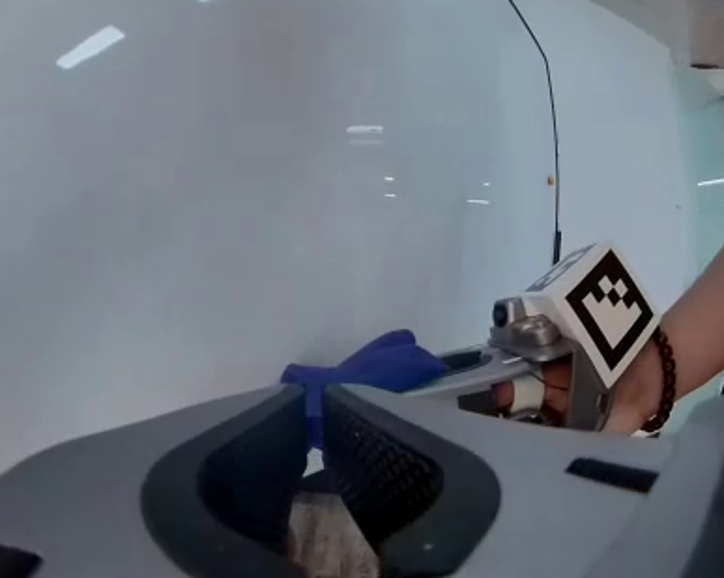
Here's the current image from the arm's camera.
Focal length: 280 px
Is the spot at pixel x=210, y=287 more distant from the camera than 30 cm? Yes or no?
no
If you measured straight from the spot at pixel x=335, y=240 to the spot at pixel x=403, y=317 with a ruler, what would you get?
12.5 cm
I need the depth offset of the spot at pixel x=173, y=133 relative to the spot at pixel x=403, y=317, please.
-17.8 cm
